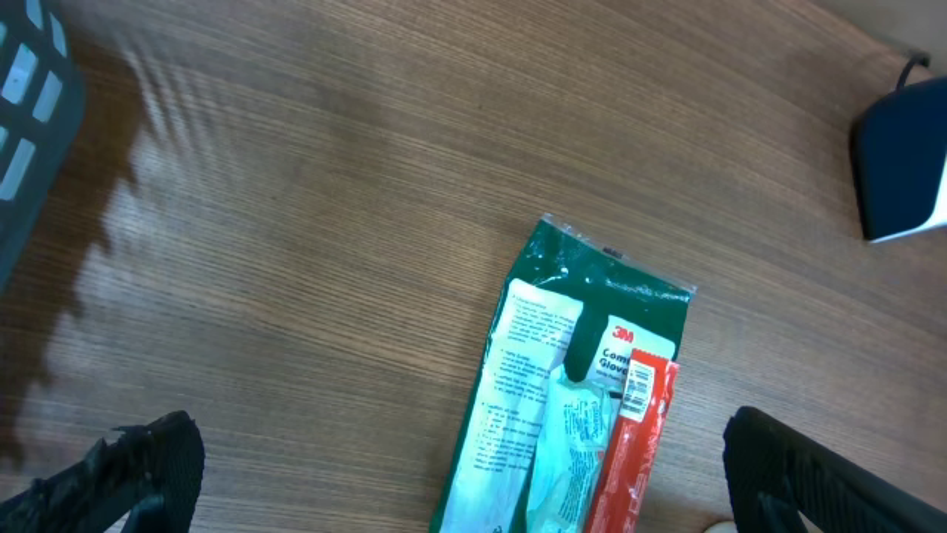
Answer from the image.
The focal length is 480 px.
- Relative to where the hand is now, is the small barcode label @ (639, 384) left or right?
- In the photo, the small barcode label @ (639, 384) is found to the right of the gripper.
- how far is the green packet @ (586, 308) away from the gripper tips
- The gap from the gripper tips to the green packet @ (586, 308) is around 9.1 inches.
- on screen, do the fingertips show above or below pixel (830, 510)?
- The fingertips appear above pixel (830, 510) in the 2D image.
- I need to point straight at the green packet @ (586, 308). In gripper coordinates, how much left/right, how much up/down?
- Aligning the claw with the green packet @ (586, 308) in the end effector's frame takes 2.9 inches right and 3.5 inches down.
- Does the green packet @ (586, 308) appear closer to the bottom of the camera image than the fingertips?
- No.
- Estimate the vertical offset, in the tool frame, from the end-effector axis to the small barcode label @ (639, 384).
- The up/down move of the end effector in its own frame that lines it up with the small barcode label @ (639, 384) is 4.4 inches down.
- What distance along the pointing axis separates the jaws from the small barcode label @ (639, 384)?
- The forward distance from the fingertips along the gripper's pointing direction to the small barcode label @ (639, 384) is 5.9 inches.
